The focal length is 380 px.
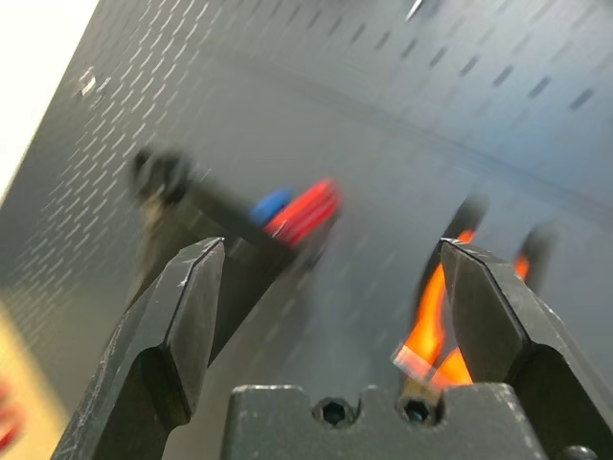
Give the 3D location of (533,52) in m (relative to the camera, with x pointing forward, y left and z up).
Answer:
(0.246, -0.150, 0.114)

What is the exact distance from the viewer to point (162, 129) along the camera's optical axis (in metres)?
0.402

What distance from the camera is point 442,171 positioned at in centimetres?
25.8

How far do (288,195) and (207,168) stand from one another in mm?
97

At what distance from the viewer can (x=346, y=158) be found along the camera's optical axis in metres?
0.294

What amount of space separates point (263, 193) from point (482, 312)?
24.6cm

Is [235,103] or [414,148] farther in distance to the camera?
[235,103]

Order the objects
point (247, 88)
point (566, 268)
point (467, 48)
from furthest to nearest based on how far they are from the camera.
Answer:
1. point (247, 88)
2. point (467, 48)
3. point (566, 268)

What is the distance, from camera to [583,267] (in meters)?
0.211

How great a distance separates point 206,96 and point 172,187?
109mm

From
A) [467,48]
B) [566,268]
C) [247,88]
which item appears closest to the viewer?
[566,268]

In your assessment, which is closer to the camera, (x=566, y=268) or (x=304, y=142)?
(x=566, y=268)

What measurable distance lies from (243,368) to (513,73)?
28.5 centimetres

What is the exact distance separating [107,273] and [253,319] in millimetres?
189

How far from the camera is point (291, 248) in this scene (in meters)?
0.223

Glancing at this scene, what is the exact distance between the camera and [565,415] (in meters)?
0.070

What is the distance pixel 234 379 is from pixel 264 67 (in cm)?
27.4

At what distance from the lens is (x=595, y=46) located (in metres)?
0.231

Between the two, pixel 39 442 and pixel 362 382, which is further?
pixel 39 442

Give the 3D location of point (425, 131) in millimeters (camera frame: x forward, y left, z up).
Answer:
(269, -87, 68)

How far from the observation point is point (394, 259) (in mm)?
261

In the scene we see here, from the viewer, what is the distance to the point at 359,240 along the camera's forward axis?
0.903ft

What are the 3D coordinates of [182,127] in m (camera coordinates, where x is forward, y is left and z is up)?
(0.388, 0.123, 0.102)
